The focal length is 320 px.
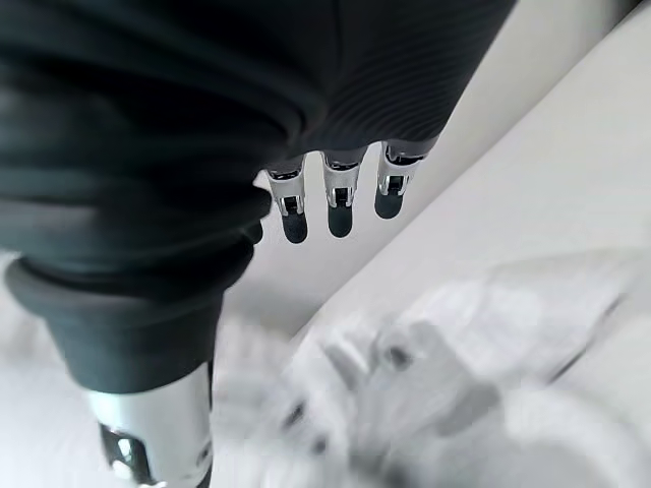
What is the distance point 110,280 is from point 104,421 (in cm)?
3.2

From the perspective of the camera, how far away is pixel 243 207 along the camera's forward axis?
0.199 ft

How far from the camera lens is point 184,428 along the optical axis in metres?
0.07

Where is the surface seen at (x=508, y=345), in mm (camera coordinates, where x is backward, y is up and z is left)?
(-222, -59, -136)

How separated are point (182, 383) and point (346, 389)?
312 mm

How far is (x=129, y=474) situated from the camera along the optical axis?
0.220ft

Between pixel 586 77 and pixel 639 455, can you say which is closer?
pixel 639 455

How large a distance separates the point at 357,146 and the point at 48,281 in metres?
0.08

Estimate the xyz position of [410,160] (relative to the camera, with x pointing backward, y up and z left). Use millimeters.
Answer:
(-131, 41, -41)

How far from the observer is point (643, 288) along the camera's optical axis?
20.1cm

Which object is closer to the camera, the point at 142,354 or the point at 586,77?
the point at 142,354

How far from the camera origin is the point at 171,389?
0.06 metres

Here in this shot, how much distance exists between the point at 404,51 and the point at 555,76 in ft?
2.03

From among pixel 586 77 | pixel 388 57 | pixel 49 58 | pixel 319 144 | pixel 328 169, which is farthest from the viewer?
pixel 586 77

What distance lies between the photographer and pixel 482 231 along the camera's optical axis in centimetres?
42.6

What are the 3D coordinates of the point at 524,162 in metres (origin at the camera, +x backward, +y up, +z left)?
(-0.449, 0.135, -0.299)

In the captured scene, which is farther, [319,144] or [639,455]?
[639,455]

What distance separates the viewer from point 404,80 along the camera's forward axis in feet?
0.23

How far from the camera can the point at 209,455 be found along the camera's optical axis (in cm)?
8.0

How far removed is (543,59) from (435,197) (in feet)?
0.83

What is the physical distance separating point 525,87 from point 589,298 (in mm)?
440

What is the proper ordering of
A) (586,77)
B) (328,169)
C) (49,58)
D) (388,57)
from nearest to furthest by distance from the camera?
(49,58) → (388,57) → (328,169) → (586,77)

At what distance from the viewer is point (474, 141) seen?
525 millimetres
